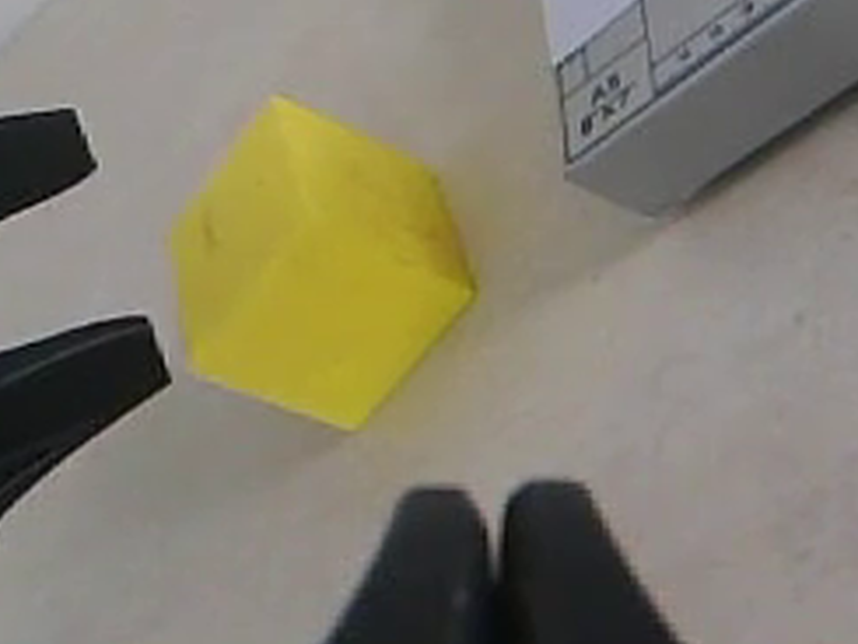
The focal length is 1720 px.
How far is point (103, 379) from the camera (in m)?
0.424
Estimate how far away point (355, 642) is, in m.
0.093
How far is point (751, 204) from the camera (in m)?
0.419
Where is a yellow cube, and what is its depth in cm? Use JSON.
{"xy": [316, 246], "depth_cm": 46.7}
